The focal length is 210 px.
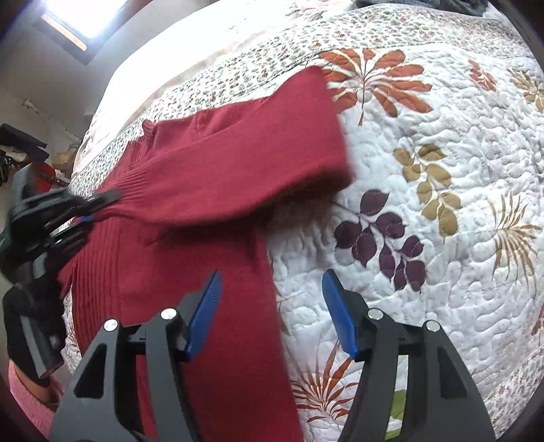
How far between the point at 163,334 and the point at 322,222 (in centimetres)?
14.1

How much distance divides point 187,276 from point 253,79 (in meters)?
0.31

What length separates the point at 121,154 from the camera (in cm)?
39.1

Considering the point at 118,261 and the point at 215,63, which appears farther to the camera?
the point at 215,63

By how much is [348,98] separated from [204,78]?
1.046ft

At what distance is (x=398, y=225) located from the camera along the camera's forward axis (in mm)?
142

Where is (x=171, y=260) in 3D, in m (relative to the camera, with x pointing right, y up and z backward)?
(-0.116, -0.041, -0.218)

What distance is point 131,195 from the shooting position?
0.20 metres

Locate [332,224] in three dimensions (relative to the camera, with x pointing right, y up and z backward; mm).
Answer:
(47, 0, -162)

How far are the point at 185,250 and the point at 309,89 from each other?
0.705ft

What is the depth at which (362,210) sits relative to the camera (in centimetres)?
15.2

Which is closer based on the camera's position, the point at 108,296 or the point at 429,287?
the point at 429,287

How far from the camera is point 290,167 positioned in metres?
0.15

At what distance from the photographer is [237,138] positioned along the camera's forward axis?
0.659ft

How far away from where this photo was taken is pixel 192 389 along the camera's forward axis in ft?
0.56

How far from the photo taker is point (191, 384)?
0.17m

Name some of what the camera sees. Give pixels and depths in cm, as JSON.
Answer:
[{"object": "quilt", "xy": [442, 211], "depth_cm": 13.2}, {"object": "sweater", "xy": [190, 272], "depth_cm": 20.4}]

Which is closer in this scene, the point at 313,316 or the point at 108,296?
the point at 313,316
